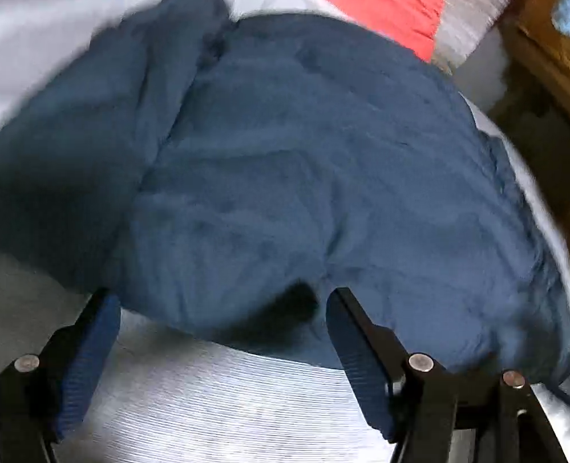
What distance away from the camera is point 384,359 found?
84 millimetres

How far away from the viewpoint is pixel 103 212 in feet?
0.395

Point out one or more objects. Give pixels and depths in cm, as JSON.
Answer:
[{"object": "grey sheet", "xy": [233, 433], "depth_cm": 15.7}, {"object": "navy garment", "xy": [307, 176], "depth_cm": 16.6}]

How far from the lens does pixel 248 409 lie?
0.544 feet

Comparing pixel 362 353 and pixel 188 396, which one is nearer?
pixel 362 353

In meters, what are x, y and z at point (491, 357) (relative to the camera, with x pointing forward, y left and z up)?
(0.182, -0.131, -0.079)

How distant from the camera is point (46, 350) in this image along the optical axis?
70 mm

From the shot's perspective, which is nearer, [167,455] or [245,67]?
[167,455]

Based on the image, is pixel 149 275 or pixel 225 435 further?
pixel 225 435

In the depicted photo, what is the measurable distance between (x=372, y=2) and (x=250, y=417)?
862 mm

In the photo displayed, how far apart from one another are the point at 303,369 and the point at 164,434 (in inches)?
3.26

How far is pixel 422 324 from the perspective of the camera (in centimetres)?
16.3

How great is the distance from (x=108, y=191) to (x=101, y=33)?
0.123 meters

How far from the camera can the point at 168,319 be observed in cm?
12.8

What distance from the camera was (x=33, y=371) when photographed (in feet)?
0.202

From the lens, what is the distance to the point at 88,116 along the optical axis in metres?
0.133

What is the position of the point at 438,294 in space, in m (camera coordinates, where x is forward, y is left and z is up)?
(0.172, -0.082, -0.034)

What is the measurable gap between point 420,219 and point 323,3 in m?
0.616
